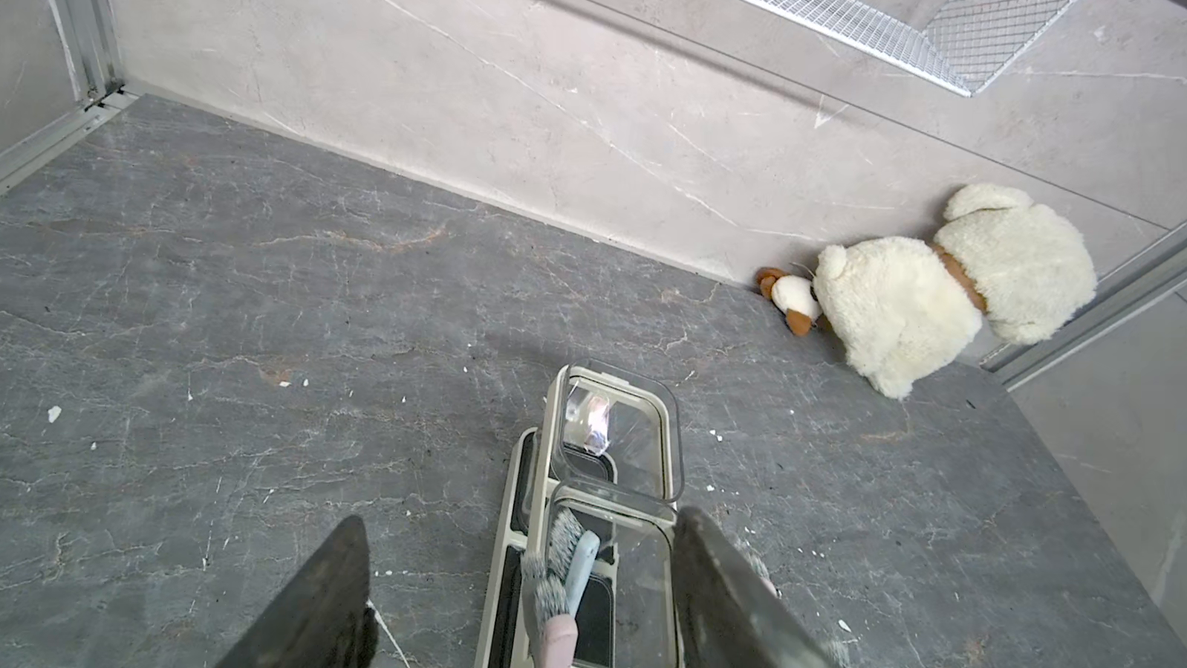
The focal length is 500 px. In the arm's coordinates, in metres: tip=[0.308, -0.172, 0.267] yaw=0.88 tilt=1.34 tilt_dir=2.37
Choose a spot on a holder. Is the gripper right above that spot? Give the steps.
Holder: pixel (490, 611)
Going straight down, the gripper lands: below the picture
Error right in the picture ≈ 0.062 m
Error up in the picture ≈ 0.060 m
Picture right, in the arm's axes = (cos(yaw), sin(yaw)) = (cos(0.88), sin(0.88)) = (0.637, 0.771)
Picture up, in the arm's axes = (-sin(yaw), cos(yaw)) = (-0.771, 0.637)
Move = error right × picture right + error up × picture up = 0.062 × (0.637, 0.771) + 0.060 × (-0.771, 0.637) = (-0.007, 0.086) m
Goal = tip + move = (0.308, -0.172) + (-0.007, 0.086) = (0.301, -0.086) m
Length of the move = √((-0.007)² + 0.086²) = 0.086 m
Lined up (within 0.02 m)? 0.086 ≥ 0.02, so no
